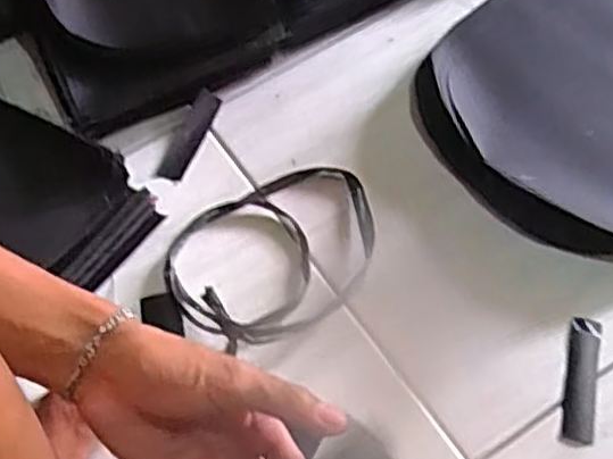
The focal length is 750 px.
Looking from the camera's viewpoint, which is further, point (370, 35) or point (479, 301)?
point (370, 35)

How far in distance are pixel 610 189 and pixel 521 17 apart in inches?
7.55

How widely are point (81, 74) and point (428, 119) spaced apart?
1.051ft

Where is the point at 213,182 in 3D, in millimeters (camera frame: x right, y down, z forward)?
(-84, -42, 677)

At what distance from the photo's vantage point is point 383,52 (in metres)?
0.748

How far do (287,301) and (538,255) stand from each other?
0.216m

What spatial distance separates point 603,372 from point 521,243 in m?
0.122

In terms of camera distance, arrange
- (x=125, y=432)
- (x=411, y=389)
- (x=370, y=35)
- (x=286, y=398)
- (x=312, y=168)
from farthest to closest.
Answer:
(x=370, y=35)
(x=312, y=168)
(x=411, y=389)
(x=125, y=432)
(x=286, y=398)

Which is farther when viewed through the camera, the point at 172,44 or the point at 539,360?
the point at 172,44

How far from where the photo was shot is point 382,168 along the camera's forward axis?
0.676 metres

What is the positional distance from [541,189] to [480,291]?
0.104m

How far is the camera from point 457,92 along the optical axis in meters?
0.695

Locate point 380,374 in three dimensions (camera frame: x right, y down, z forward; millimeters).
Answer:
(57, 113, 587)

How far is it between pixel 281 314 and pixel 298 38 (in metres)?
0.291

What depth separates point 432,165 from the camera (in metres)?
0.674

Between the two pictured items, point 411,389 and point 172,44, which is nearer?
point 411,389

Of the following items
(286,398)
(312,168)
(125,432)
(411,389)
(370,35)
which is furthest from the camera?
(370,35)

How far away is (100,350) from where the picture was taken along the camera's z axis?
14.17 inches

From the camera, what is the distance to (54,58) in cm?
69.1

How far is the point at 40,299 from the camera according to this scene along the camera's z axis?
367mm

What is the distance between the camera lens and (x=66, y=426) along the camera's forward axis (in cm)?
50.4

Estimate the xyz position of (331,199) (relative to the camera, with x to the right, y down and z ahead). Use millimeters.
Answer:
(22, -26, 671)

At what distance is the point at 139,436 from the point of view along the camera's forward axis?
378 millimetres
